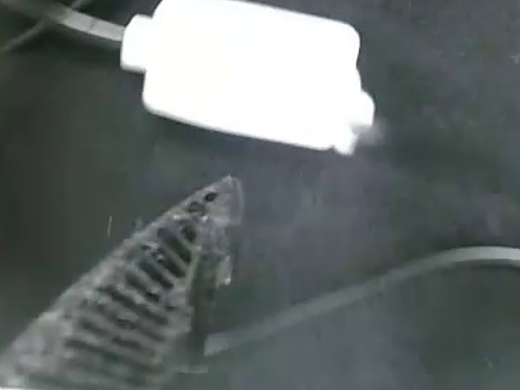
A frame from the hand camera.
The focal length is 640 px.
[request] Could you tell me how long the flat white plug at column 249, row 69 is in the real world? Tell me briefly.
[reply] The length of the flat white plug at column 249, row 69 is about 6.3 centimetres.
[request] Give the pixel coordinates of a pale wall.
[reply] I can't tell, because I don't see any pale wall.
